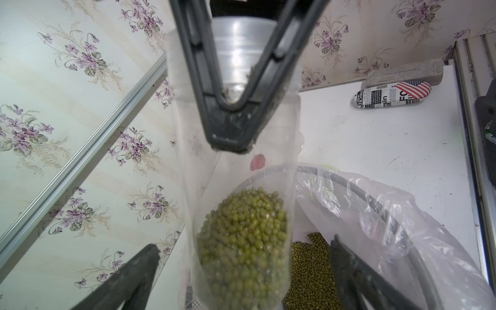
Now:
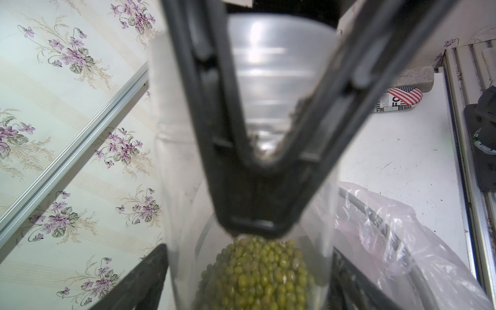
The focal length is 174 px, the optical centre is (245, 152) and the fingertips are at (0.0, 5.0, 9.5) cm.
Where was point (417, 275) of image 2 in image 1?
[415, 256]
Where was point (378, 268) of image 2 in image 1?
[379, 252]
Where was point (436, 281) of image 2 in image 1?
[433, 261]
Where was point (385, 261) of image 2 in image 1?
[384, 244]
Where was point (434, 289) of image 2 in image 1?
[430, 269]
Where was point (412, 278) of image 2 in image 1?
[410, 260]
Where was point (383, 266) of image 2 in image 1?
[383, 250]
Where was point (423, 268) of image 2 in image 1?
[420, 249]
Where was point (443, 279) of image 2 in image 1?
[440, 259]
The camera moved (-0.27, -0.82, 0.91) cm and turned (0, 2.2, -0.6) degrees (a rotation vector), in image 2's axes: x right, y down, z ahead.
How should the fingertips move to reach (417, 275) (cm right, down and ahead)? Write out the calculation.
In image 1: (415, 256)
Lens distortion: small
With the camera's turn undone = (415, 256) rotated by (0, -2.2, 0.6) degrees = (401, 254)
Disparity in y = 254 - 275 = -21 px
Pixels from centre = 254 - 152 = 102 px
Depth = (focal length * move down - pixels from centre * move ahead) / disparity = (174 * (-0.82) - 102 * 0.91) / (-21) = (-142.68 - 92.82) / (-21) = -235.5 / (-21) = 11.2 cm
Right of the camera: about 11.1 cm
Down from the camera: about 7.4 cm
Offset = (right, down, depth) - fingertips = (11.1, 7.4, 11.2) - (0.0, 5.0, 9.5) = (11.1, 2.4, 1.7) cm
Is that point where the fingertips would close? no
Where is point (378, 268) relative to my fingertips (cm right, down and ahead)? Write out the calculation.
In image 1: (379, 252)
Lens distortion: small
With the camera's turn undone = (379, 252) rotated by (0, -2.2, 0.6) degrees = (368, 251)
Disparity in y = 251 - 268 = -17 px
Pixels from centre = 251 - 152 = 99 px
Depth = (focal length * move down - pixels from centre * move ahead) / disparity = (174 * (-0.82) - 99 * 0.91) / (-17) = (-142.68 - 90.09) / (-17) = -232.77 / (-17) = 13.7 cm
Right of the camera: about 10.5 cm
Down from the camera: about 8.5 cm
Offset = (right, down, depth) - fingertips = (10.5, 8.5, 13.7) - (0.0, 5.0, 9.5) = (10.5, 3.5, 4.2) cm
Is that point where the fingertips would close? no
